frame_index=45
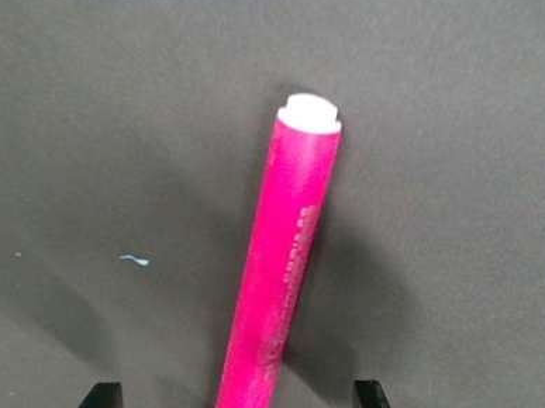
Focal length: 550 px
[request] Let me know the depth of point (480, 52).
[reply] Looks like 123 millimeters.
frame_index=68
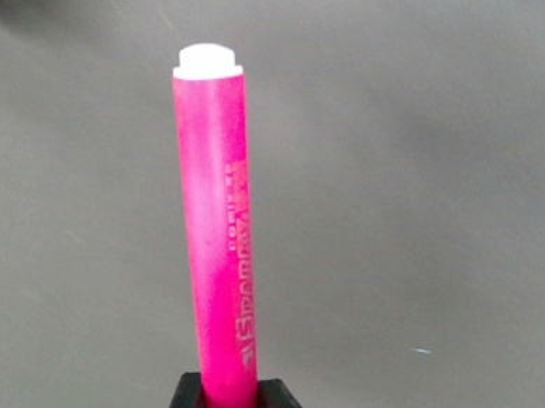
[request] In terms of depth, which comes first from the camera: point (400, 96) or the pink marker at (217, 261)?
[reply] The pink marker at (217, 261) is nearer.
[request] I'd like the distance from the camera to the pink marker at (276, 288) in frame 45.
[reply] Roughly 138 millimeters from the viewpoint.
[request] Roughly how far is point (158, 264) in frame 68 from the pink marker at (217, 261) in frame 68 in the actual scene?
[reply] 250 millimeters
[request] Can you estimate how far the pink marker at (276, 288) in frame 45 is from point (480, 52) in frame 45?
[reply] Just about 74 millimeters.
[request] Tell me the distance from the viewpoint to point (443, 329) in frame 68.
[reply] I'd say 346 millimeters.
